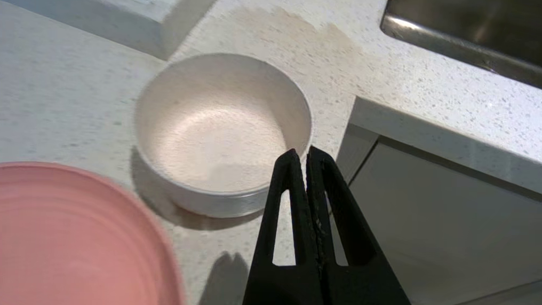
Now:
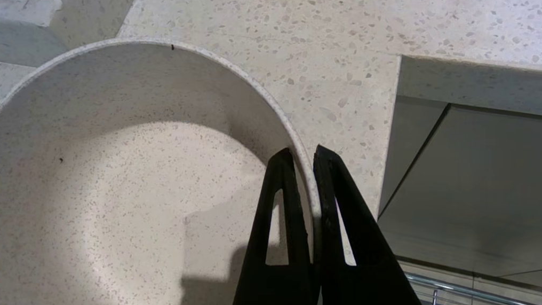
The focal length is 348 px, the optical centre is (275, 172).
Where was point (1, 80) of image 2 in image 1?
[97, 46]
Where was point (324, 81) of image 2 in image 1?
[311, 98]
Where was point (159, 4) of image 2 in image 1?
[215, 30]
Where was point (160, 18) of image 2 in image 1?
[215, 39]
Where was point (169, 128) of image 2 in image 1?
[225, 96]
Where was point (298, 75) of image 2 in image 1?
hidden
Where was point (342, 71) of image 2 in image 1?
[322, 95]
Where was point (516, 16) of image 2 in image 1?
[418, 91]
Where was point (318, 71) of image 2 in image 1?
[309, 92]
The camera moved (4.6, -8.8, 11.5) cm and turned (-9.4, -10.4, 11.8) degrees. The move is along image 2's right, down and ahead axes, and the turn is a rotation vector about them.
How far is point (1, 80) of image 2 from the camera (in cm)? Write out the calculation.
Same point in image 1: (97, 46)
Lens distortion: small
Corrected for the turn = (97, 46) rotated by (9.4, 10.4, -11.8) degrees = (135, 24)
Shift in x = 135 - 1 = 134 px
Pixels from centre = 135 - 275 = -140 px
Depth = (focal length * move right - pixels from centre * move ahead) / shift = (348 * 4.6 - (-140) * 11.5) / 134 = (1600.8 - (-1610)) / 134 = 3210.8 / 134 = 24.0 cm
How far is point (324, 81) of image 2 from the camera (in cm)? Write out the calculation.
Same point in image 1: (311, 98)
Lens distortion: small
Corrected for the turn = (311, 98) rotated by (9.4, 10.4, -11.8) degrees = (356, 19)
Shift in y = 19 - 81 = -62 px
Pixels from centre = 19 - 172 = -153 px
Depth = (focal length * move down - pixels from centre * move ahead) / shift = (348 * (-8.8) - (-153) * 11.5) / (-62) = (-3062.4 - (-1759.5)) / (-62) = -1302.9 / (-62) = 21.0 cm
